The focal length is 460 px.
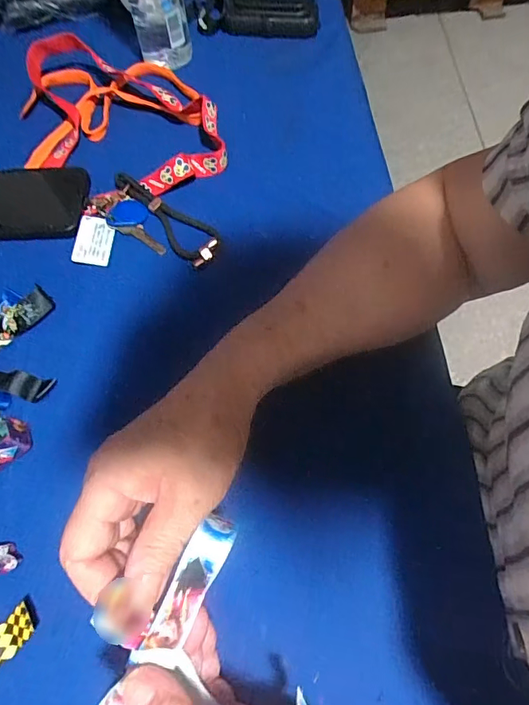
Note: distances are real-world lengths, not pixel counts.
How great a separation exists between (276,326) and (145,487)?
11.7 centimetres

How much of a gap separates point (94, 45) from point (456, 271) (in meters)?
0.523

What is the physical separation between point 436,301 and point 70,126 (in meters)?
0.405

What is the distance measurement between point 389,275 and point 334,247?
4.3 centimetres

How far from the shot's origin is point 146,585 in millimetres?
231

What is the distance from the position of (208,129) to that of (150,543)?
38.9 centimetres

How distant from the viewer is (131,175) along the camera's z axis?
1.454ft

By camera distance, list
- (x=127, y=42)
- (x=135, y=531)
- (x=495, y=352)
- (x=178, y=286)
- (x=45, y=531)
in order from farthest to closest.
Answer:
1. (x=495, y=352)
2. (x=127, y=42)
3. (x=178, y=286)
4. (x=45, y=531)
5. (x=135, y=531)

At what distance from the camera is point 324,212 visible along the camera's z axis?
53.0cm

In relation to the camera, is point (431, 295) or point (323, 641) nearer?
point (323, 641)

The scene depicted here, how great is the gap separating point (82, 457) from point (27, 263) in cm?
18.8

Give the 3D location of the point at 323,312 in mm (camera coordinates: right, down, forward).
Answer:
(38, -26, 297)

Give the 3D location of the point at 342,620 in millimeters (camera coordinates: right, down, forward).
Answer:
(48, 165, 284)

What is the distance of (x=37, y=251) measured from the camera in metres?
0.413

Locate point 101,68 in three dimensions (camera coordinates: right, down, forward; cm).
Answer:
(-17.2, -30.0, 48.7)

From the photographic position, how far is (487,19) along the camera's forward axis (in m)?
2.020

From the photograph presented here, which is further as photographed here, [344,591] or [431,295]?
[431,295]

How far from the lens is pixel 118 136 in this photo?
473 millimetres

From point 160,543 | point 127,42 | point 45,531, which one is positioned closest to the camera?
point 160,543

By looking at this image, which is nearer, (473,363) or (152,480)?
(152,480)

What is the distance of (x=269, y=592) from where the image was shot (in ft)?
0.951

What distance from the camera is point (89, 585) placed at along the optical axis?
0.229m

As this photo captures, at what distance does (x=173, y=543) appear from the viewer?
0.233 m
